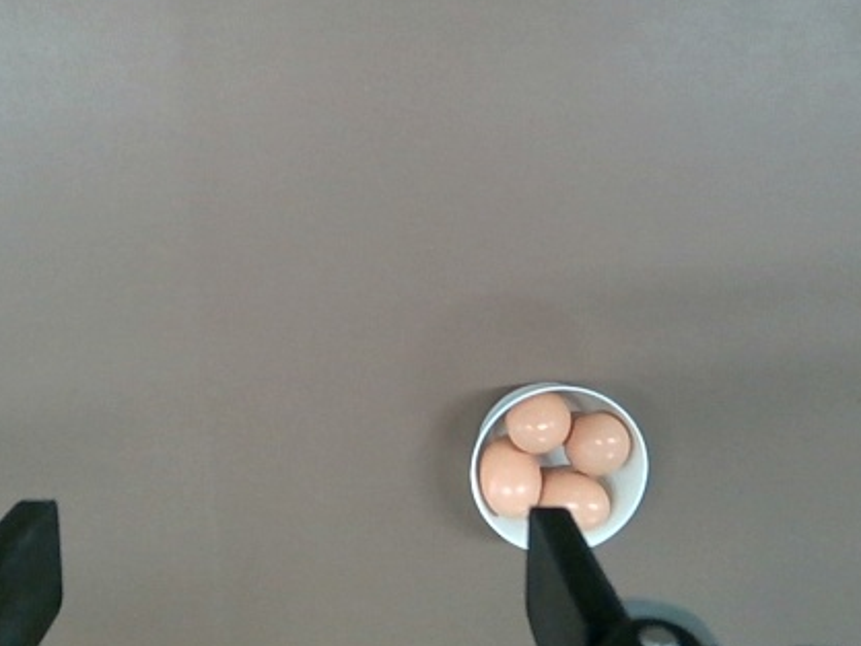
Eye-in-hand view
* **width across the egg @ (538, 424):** 43 millimeters
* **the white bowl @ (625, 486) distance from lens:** 536 millimeters
